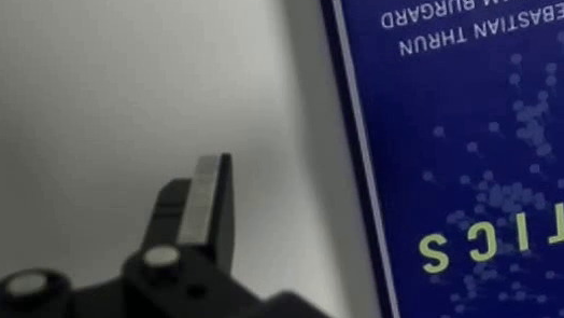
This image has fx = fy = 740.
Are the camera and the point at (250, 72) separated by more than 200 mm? yes
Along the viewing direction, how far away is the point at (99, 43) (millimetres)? 252
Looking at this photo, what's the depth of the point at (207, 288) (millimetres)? 110
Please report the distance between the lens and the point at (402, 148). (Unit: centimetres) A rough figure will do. 24
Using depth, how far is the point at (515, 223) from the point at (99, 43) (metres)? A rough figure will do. 0.16
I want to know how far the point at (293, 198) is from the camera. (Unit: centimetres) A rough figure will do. 28
